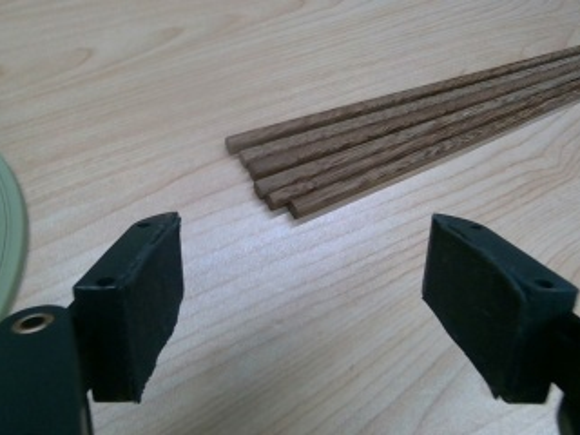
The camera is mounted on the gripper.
> Report the depth value at the surface at [497, 111]. (Unit: mm) Answer in a sentence.
The surface at [497, 111] sits about 208 millimetres away.
> How far away from the viewer does the chopsticks at [426, 124] sit in mm? Answer in a sentence.
Its depth is about 196 millimetres.
> I'd like the distance from the camera to the surface at [69, 294]. (Unit: mm) Tell me briefly.
Around 129 millimetres.
> Estimate the distance that separates the chopsticks at [426, 124] and the surface at [535, 116]. (Unit: mm) Tell me briefly.
Looks like 67 millimetres.
> Under 400 millimetres from the camera, the surface at [535, 116]?
Yes
